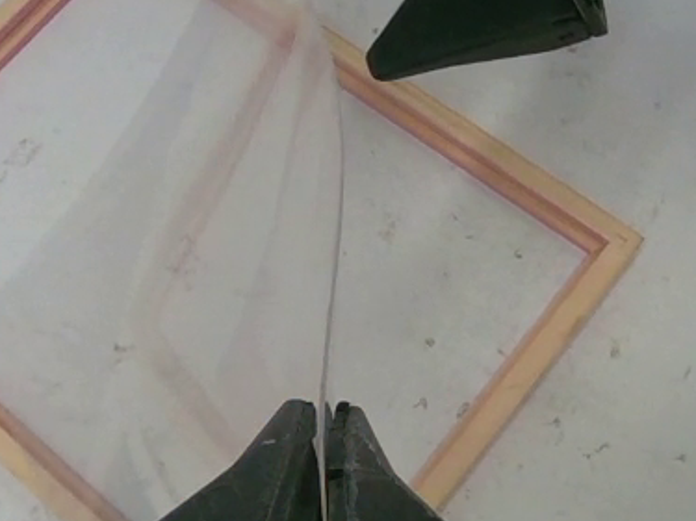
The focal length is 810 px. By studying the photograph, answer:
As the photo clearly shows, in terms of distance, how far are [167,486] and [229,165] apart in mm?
206

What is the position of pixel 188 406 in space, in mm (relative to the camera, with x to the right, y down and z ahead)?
(-94, 87, 471)

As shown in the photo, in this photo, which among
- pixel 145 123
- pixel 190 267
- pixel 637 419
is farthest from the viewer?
pixel 145 123

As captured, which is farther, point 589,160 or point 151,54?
point 151,54

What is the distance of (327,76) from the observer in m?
0.544

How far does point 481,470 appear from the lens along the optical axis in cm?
45.0

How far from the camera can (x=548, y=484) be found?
0.444 metres

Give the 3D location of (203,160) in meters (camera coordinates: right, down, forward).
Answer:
(-0.094, -0.064, 0.531)

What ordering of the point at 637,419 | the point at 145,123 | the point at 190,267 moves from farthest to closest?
the point at 145,123, the point at 190,267, the point at 637,419

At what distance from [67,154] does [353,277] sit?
21.1 centimetres

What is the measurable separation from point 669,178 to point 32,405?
16.40 inches

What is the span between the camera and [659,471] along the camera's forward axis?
44.1 centimetres

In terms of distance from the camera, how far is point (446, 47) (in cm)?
29.8

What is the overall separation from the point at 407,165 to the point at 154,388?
0.690ft

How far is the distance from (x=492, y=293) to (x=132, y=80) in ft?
0.929

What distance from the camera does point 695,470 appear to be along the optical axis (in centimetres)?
44.0

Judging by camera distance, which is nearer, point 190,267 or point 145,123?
point 190,267

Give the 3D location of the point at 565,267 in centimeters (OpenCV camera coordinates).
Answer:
(13.2, 0.5, 48.8)

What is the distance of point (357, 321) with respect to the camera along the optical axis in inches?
19.17

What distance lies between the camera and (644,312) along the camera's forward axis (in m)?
0.474

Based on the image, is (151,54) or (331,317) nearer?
(331,317)

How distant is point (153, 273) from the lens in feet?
1.661

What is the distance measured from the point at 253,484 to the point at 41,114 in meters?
0.512
